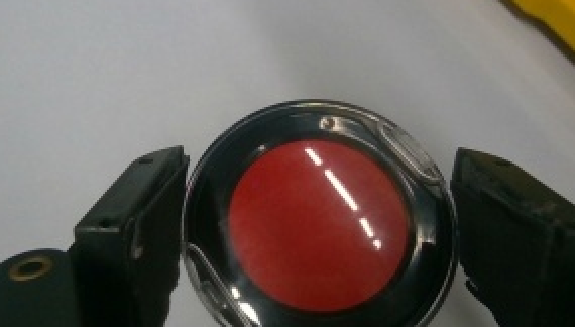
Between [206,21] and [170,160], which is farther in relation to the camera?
[206,21]

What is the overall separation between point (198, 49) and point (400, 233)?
16.3 centimetres

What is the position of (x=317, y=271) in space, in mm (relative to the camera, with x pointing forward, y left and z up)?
(79, -5, -19)

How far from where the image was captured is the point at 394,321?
0.075 metres

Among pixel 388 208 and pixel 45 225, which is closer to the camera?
pixel 388 208

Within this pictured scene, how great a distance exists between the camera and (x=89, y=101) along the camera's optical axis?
0.199m

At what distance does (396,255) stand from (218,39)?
0.167 metres

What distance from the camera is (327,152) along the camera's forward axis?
9.0 cm

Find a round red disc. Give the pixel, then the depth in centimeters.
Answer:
[321,225], 8.3 centimeters

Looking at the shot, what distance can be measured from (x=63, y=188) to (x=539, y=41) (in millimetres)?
240

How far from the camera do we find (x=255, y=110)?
202mm

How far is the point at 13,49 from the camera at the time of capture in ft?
0.685

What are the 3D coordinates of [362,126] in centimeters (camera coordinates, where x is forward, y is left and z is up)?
(9.2, -1.5, 0.8)

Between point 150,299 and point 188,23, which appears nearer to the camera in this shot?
point 150,299

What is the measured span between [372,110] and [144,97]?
106mm

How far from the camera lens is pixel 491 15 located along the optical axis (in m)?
0.233

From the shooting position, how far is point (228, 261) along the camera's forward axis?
0.080 meters

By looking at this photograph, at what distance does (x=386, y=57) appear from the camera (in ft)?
0.715
